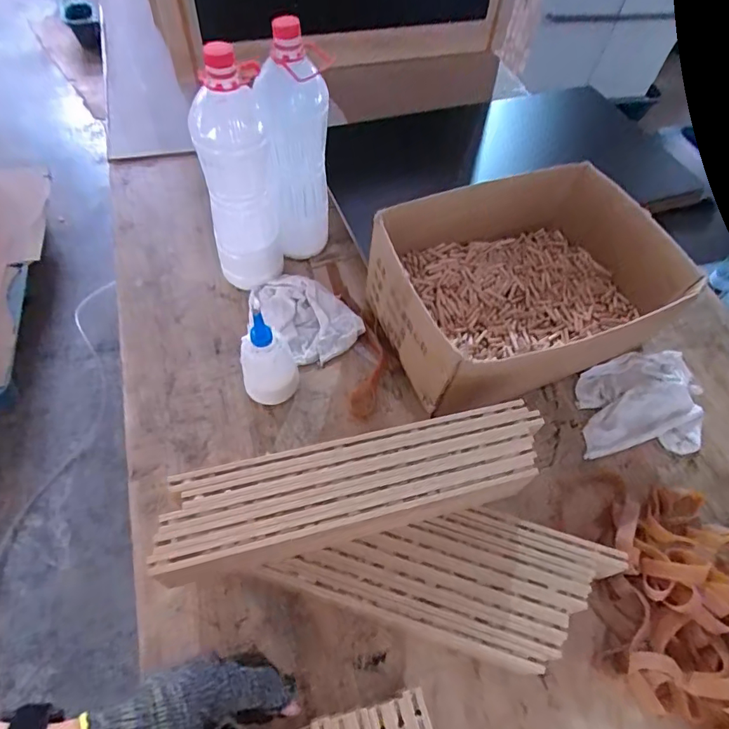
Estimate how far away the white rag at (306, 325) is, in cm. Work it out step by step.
Opposite edges: (258, 287), (345, 352)
Real size ~ 15.1 cm
Size in the image = sqrt((345 - 258)**2 + (352 - 287)**2) = 109 px
Focal length ~ 480 px
Distance = focal length * real size / size in the image = 480 * 15.1 / 109 = 66.5 cm
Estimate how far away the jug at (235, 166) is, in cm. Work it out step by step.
Opposite edges: (207, 44), (263, 284)
Real size ~ 30.8 cm
Size in the image = sqrt((263 - 207)**2 + (284 - 44)**2) = 246 px
Distance = focal length * real size / size in the image = 480 * 30.8 / 246 = 60.1 cm
